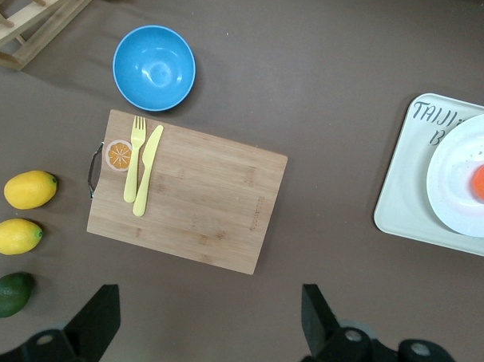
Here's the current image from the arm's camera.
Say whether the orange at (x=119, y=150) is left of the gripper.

Yep.

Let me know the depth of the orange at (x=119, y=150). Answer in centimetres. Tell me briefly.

55.7 cm or so.

